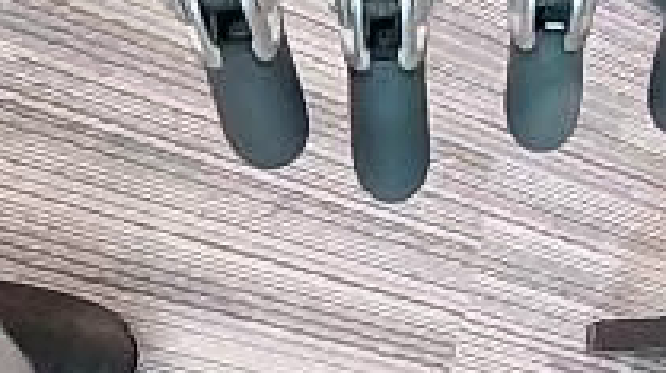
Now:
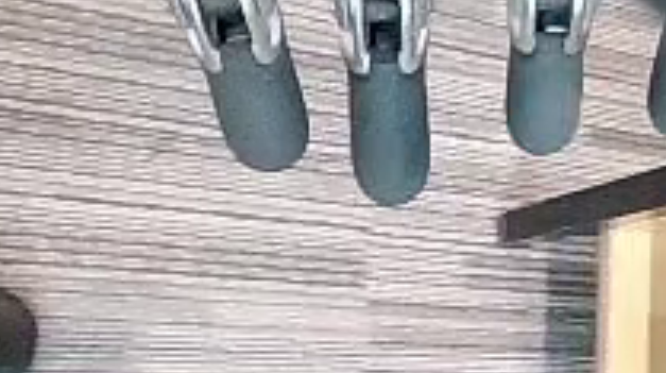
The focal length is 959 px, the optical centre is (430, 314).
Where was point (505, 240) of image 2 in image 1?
[592, 349]
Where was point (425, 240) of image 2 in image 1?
[514, 335]
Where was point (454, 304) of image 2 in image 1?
out of view
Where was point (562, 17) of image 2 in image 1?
on the gripper
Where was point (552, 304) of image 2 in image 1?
out of view
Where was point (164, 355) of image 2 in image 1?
out of view
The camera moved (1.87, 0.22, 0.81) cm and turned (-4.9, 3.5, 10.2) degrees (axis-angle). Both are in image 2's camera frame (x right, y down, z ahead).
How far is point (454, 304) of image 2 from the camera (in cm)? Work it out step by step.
Same point in image 1: out of view, so can't triangulate
Depth ≈ 65.2 cm
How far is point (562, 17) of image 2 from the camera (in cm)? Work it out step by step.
Same point in image 1: it moves with the camera, so can't triangulate
Depth ≈ 15.0 cm
